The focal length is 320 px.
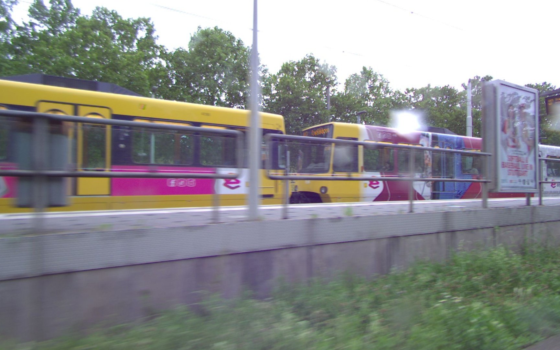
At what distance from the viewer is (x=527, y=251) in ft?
18.1

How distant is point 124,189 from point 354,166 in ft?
24.2

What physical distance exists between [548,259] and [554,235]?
119 cm

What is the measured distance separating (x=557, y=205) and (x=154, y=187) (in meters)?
8.87

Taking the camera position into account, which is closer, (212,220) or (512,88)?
(212,220)

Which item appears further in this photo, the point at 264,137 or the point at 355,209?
the point at 355,209

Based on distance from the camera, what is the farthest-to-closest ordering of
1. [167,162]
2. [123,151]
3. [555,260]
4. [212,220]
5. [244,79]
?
[167,162] → [123,151] → [555,260] → [244,79] → [212,220]

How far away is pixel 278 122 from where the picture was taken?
10012 mm

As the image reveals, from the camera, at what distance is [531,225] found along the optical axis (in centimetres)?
576

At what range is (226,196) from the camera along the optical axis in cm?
906

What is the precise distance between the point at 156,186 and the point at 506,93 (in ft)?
25.4

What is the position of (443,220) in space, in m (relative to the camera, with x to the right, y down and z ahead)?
(2.35, 0.63, 4.56)

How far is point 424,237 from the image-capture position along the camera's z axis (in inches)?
171

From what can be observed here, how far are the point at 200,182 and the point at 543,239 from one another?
25.2 feet

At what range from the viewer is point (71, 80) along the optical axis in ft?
25.3

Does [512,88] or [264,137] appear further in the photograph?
[512,88]

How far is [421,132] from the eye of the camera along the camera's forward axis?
13.0 meters

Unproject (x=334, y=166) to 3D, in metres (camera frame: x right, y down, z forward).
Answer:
(1.93, -0.28, 11.19)

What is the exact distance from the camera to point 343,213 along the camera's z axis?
3.75m

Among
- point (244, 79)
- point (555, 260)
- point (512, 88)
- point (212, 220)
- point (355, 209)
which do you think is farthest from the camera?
point (512, 88)

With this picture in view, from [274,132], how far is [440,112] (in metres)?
43.4

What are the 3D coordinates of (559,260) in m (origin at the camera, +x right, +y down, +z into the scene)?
(4.50, 1.33, 5.10)

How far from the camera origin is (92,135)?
8.59 feet
